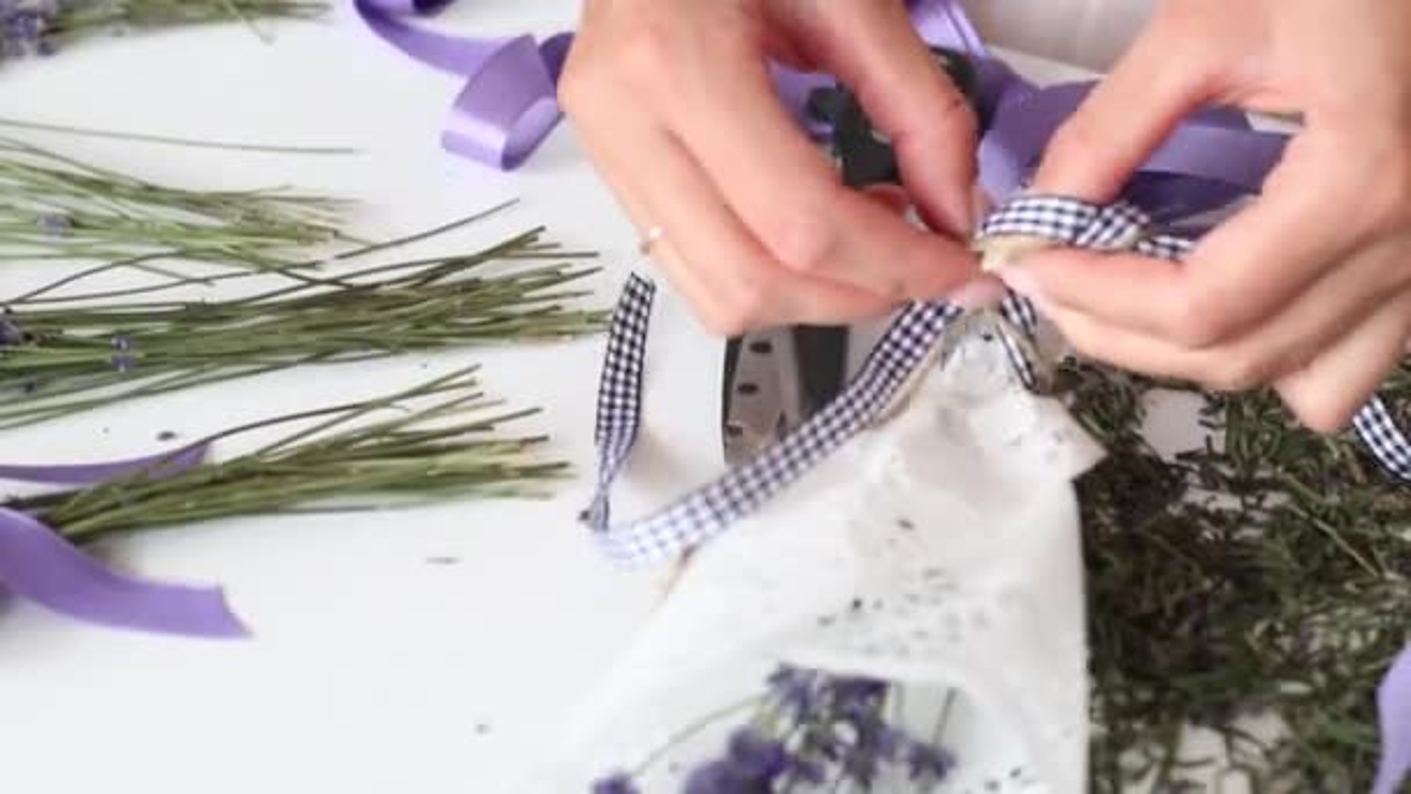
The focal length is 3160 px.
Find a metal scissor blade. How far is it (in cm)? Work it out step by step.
Pixel: (760, 391)
Opposite edges: (739, 463), (773, 328)
Size in pixels = √((773 − 739)² + (463 − 328)²) = 139 px
Physical size ≈ 3.7 cm
Distance from the camera = focal length × physical size / size in pixels = 3160 × 3.7 / 139 = 84.1 cm
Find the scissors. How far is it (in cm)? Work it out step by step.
Pixel: (811, 354)
Opposite edges: (732, 465), (936, 47)
Size in pixels = √((936 − 732)² + (465 − 47)²) = 465 px
Physical size ≈ 12.4 cm
Distance from the camera = focal length × physical size / size in pixels = 3160 × 12.4 / 465 = 84.3 cm
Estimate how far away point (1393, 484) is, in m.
0.81
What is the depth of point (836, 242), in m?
0.73
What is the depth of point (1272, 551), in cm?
76.9
